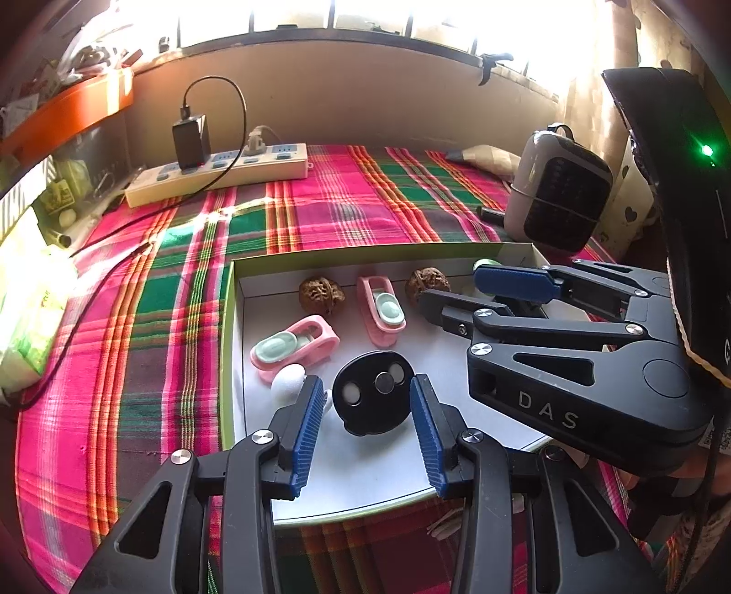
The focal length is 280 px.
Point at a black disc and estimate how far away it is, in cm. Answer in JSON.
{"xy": [373, 398], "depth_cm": 13.0}
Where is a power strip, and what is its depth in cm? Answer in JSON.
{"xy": [260, 168], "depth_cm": 28.7}
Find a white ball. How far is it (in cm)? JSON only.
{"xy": [288, 382], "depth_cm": 12.5}
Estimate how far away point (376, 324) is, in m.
0.160
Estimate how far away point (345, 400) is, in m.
0.127
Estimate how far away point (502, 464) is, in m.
0.063
